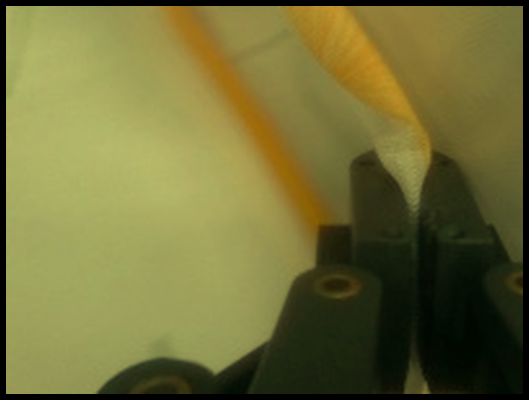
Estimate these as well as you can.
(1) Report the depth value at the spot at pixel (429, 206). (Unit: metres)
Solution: 0.084
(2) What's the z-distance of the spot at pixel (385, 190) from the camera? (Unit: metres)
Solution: 0.091
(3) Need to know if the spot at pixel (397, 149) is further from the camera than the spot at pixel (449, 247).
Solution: yes
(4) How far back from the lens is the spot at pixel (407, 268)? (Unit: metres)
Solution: 0.077
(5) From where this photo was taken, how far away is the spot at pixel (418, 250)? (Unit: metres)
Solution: 0.081
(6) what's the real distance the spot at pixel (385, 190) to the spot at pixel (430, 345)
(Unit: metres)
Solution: 0.026
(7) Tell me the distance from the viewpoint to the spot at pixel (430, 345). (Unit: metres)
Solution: 0.077
